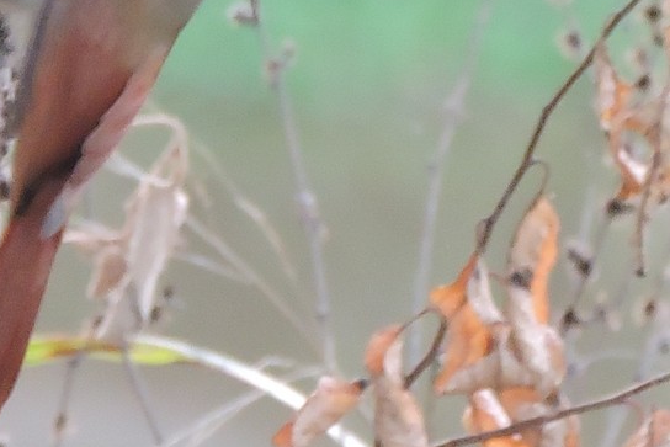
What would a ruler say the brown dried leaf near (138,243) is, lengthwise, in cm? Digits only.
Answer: 6.9
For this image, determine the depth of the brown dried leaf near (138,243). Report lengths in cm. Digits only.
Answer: 56.2
